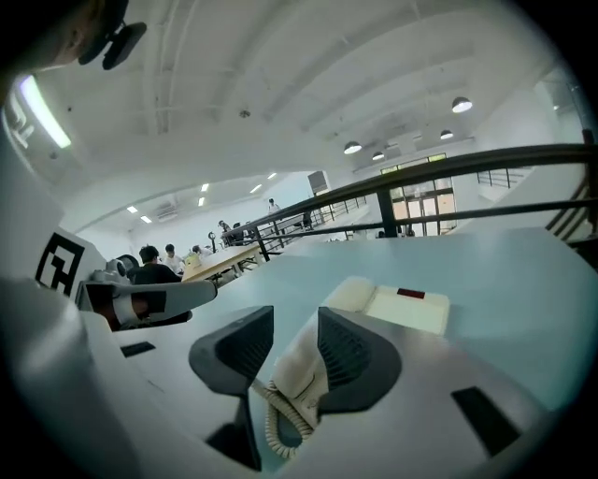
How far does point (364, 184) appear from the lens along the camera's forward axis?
607 mm

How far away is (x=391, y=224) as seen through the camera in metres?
0.619
